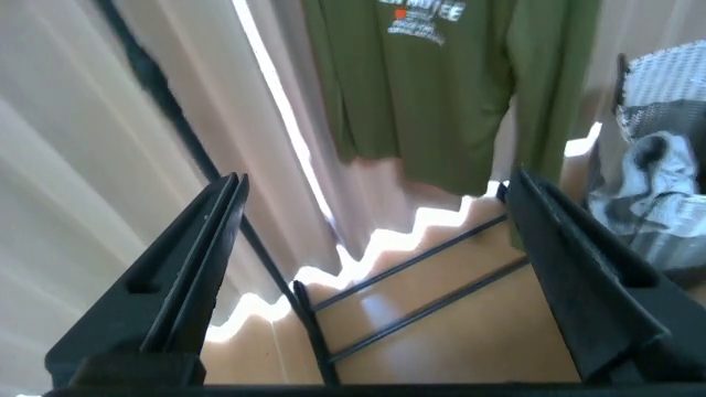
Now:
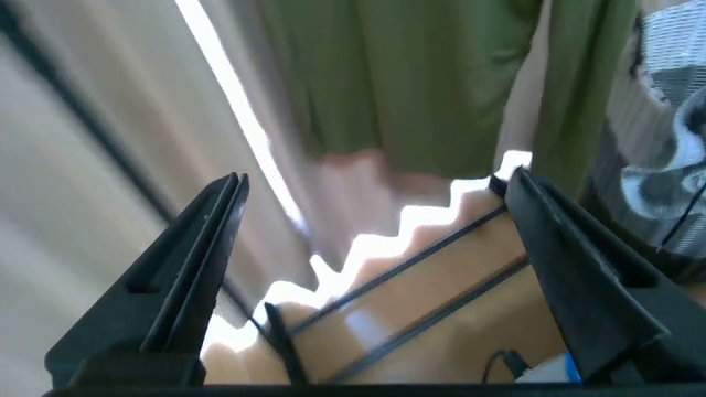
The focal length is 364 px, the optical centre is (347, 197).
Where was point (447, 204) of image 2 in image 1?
[457, 208]
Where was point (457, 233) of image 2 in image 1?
[463, 234]
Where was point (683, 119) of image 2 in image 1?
[631, 159]
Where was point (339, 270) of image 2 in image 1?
[359, 259]
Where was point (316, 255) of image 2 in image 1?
[339, 244]
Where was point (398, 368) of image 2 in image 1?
[403, 344]
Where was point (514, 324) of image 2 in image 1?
[505, 315]
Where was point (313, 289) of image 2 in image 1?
[336, 274]
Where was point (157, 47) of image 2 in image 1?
[231, 82]
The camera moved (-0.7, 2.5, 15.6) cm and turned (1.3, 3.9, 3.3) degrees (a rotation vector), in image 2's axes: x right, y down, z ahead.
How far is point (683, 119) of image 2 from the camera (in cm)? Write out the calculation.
In image 1: (631, 159)
Lens distortion: small
Without the rotation = (631, 159) rotated by (-1.3, -3.9, -3.3) degrees = (590, 154)
Shift in x = 590 − 683 = -93 px
Pixels from centre = 590 − 347 = 243 px
Depth = (focal length × move right − pixels from centre × move ahead) / shift = (364 × (-0.7) − 243 × 15.6) / (-93) = (-254.8 − 3790.8) / (-93) = -4045.6 / (-93) = 43.5 cm
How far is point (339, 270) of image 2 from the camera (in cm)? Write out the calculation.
In image 1: (359, 259)
Lens distortion: small
Without the rotation = (359, 259) rotated by (-1.3, -3.9, -3.3) degrees = (338, 267)
Shift in y = 267 − 270 = -3 px, too small to triangulate
Depth ≈ 96.5 cm
